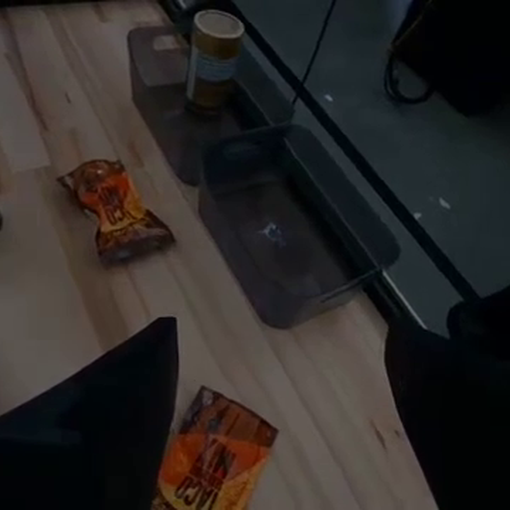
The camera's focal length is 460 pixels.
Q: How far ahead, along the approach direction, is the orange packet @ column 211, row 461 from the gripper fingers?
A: 7.4 inches.
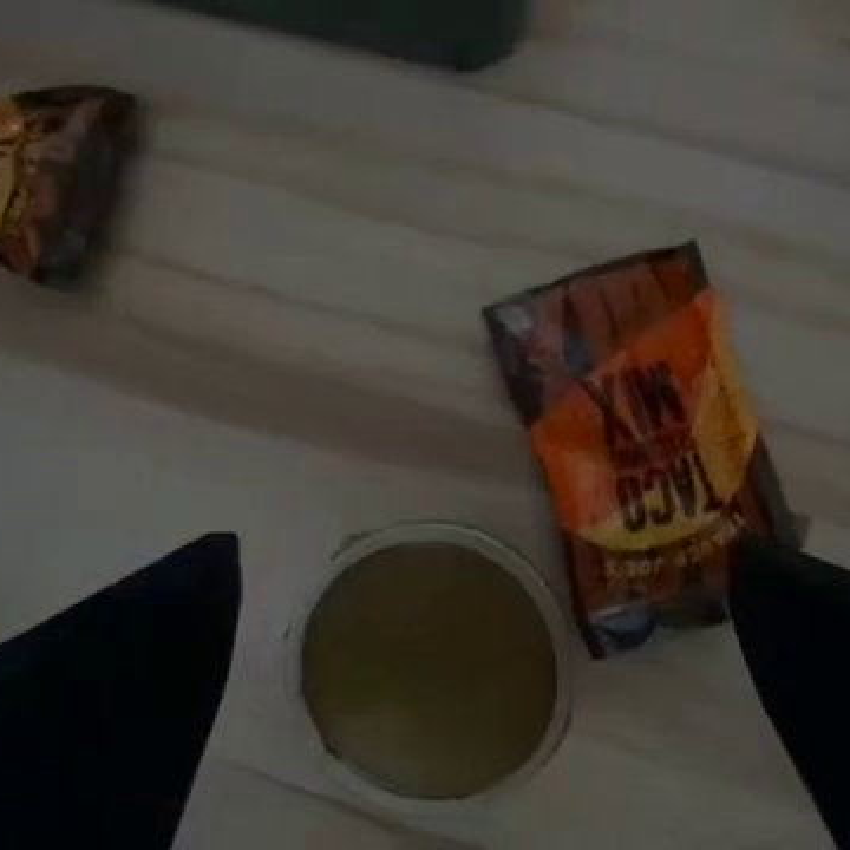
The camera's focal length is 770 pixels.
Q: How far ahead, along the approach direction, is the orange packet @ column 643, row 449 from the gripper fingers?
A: 5.3 inches.
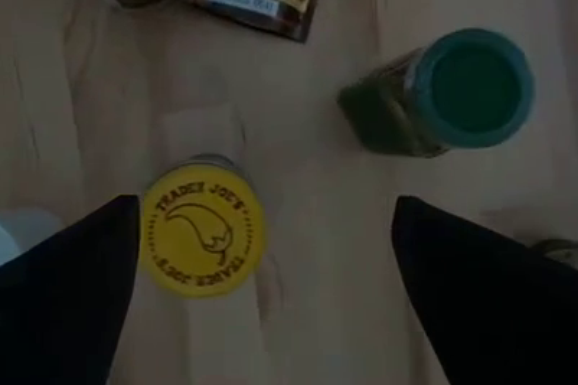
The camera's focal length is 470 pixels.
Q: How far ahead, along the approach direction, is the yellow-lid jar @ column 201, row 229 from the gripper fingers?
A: 2.0 inches.
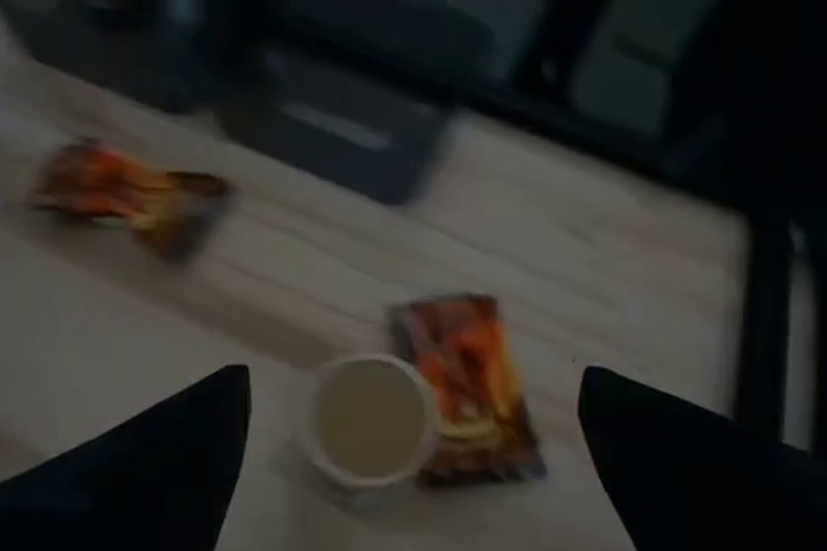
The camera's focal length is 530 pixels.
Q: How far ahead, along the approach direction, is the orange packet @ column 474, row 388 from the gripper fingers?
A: 7.8 inches.
